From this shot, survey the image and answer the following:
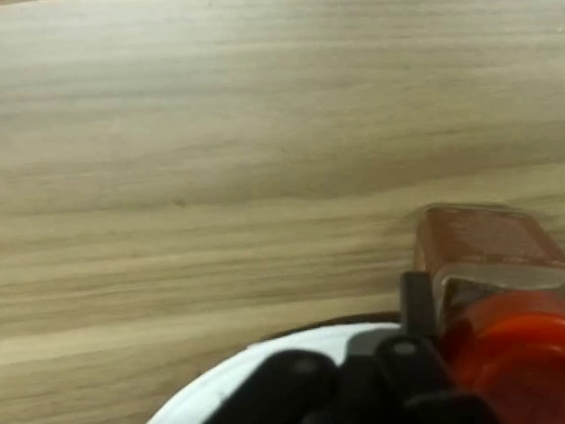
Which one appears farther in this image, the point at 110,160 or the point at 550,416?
the point at 110,160

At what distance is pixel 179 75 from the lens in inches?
9.37

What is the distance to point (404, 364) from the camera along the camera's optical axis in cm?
11.7

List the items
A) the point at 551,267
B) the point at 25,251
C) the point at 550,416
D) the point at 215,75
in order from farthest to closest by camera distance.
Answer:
the point at 25,251 > the point at 215,75 > the point at 551,267 > the point at 550,416

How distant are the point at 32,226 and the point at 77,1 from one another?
0.267ft

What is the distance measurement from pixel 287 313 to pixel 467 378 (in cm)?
12.3

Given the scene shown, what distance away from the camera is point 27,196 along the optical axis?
256 mm

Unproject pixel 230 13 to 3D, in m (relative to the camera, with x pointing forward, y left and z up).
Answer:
(0.230, 0.017, 0.067)

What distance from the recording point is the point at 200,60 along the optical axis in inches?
9.28

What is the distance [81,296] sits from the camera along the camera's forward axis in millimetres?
263

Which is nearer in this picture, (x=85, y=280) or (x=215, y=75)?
(x=215, y=75)

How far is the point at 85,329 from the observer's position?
10.50 inches

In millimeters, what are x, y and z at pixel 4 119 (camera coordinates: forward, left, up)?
(250, 94, 32)

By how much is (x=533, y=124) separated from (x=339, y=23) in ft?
0.251

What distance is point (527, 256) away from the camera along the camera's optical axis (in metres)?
0.173

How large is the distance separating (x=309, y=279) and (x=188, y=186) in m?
0.055

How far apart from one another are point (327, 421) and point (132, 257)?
0.516 ft

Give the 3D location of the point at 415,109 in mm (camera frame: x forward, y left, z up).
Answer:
(230, -47, 36)

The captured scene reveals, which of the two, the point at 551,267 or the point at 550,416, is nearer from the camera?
the point at 550,416

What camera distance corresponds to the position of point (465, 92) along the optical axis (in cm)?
22.6

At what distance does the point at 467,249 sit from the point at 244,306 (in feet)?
0.341

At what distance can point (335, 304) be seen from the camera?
25.2cm

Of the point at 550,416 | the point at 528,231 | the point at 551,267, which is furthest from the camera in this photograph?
the point at 528,231
